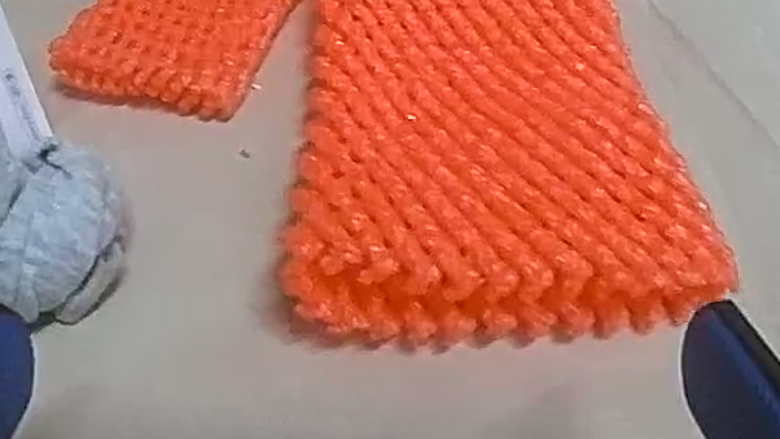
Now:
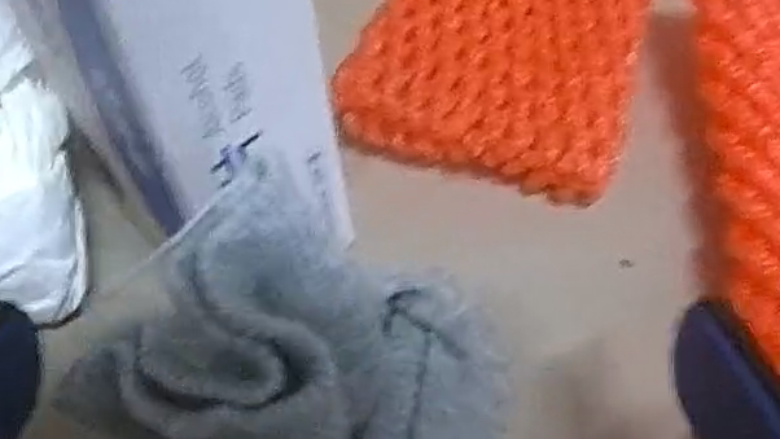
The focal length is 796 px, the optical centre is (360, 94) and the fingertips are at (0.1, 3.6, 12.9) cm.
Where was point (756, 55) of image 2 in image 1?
[353, 0]
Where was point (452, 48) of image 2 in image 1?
[136, 22]
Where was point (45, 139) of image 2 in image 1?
out of view
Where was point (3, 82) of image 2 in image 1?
out of view
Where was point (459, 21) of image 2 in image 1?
[148, 5]
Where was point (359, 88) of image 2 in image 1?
[66, 50]
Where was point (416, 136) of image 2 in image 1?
[103, 79]
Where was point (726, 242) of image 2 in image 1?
[311, 130]
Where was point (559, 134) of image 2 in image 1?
[195, 68]
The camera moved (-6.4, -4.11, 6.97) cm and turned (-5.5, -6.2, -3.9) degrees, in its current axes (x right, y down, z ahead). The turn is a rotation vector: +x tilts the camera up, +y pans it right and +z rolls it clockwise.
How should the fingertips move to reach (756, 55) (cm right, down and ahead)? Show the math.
Same point in image 1: (353, 0)
Lens distortion: too large to triangulate
Depth ≈ 16.5 cm
Right of the camera ≈ 9.0 cm
Down from the camera ≈ -0.9 cm
Offset = (right, down, depth) - fingertips = (9.0, -0.9, 16.5) - (0.1, 3.6, 12.9) = (8.9, -4.5, 3.6) cm
Between the fingers? no
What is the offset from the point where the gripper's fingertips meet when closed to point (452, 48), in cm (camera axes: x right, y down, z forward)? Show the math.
Same point in image 1: (136, 22)
Lens distortion: small
Without the rotation = (136, 22) rotated by (5.5, 6.2, 3.9) degrees = (232, -65)
Shift in x = 232 - 452 = -220 px
Pixels from centre = 232 - 360 = -128 px
Depth = (focal length · move right - pixels from centre · move ahead) / shift = (796 · (-6.4) - (-128) · 6.97) / (-220) = (-5094.4 - (-892.16)) / (-220) = -4202.24 / (-220) = 19.1 cm
Right of the camera = (x - centre x) · depth / focal length = (452 - 360) · 19.1 / 796 = 2.2 cm
Down from the camera = (y - centre y) · depth / focal length = (48 - 94) · 19.1 / 796 = -1.1 cm
Offset = (right, down, depth) - fingertips = (2.2, -1.1, 19.1) - (0.1, 3.6, 12.9) = (2.1, -4.7, 6.2) cm
Between the fingers? no
